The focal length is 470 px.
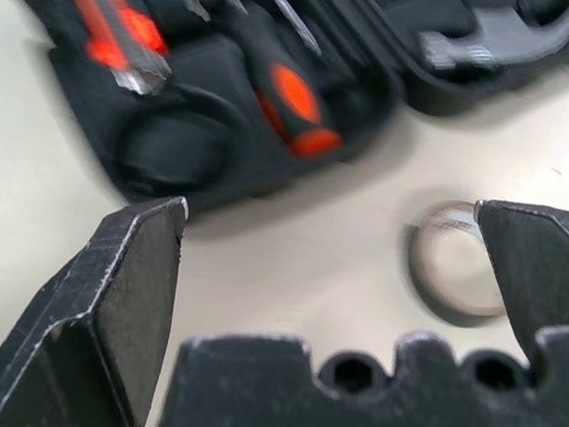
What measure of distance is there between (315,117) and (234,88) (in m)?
0.038

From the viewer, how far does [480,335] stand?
0.175 meters

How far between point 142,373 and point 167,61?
0.168 metres

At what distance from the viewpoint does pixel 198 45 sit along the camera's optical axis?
21.8cm

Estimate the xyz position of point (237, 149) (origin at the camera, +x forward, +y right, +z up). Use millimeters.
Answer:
(195, -19, 27)

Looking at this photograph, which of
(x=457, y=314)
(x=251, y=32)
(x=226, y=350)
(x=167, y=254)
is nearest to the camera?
(x=226, y=350)

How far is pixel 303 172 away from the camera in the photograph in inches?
7.63

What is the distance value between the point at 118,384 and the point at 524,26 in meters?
0.251

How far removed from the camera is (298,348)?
2.15 inches

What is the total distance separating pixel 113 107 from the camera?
20.1 centimetres

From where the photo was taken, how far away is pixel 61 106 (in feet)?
0.715

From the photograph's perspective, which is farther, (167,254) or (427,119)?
(427,119)

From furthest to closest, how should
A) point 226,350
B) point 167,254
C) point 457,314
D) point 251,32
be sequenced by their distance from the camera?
point 251,32 > point 457,314 > point 167,254 > point 226,350

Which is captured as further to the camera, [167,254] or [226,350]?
[167,254]

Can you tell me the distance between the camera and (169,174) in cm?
19.0

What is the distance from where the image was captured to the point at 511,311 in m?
0.090

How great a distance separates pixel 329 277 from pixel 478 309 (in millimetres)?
58

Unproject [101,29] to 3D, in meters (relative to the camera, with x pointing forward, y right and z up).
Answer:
(0.217, -0.085, 0.086)

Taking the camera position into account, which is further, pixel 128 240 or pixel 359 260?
pixel 359 260

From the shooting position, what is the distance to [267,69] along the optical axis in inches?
8.22

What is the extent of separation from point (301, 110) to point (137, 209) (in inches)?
4.96

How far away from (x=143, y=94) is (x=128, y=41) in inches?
1.23

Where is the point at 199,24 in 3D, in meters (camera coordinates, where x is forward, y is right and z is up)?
(0.229, -0.041, 0.093)
